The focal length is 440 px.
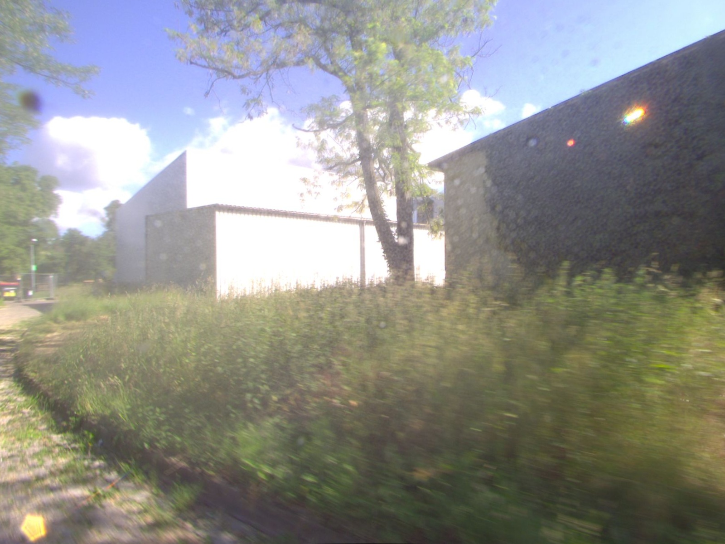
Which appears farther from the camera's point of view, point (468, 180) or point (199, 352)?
point (468, 180)

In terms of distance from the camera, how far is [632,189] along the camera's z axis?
29.0 ft

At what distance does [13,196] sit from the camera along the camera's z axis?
23333 mm

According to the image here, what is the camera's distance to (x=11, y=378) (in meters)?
7.49

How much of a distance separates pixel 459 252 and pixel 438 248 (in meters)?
14.3

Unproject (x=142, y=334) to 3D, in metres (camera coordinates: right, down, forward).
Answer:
(-3.24, 0.89, 6.60)

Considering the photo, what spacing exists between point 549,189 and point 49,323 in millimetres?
15838

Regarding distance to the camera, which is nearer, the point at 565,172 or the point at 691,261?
the point at 691,261

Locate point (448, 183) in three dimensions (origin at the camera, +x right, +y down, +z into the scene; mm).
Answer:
(2474, -2439, 12795)

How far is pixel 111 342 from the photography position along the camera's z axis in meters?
6.64

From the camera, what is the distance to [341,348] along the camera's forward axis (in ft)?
14.5

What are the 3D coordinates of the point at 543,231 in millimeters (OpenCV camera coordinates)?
(4251, -917, 10434)

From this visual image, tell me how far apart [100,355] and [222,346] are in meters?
2.58

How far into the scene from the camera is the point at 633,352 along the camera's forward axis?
10.3ft

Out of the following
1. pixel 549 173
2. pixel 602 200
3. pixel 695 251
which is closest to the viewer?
pixel 695 251

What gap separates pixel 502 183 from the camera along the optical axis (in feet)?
36.6

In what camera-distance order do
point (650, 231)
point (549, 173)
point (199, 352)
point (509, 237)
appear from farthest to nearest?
point (509, 237) > point (549, 173) > point (650, 231) > point (199, 352)

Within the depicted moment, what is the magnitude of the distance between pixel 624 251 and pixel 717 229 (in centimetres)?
153

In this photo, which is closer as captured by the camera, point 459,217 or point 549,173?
point 549,173

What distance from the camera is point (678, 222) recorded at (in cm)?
812

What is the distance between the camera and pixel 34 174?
7061cm

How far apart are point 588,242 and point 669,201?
5.47 feet

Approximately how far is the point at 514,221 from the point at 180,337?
828 centimetres
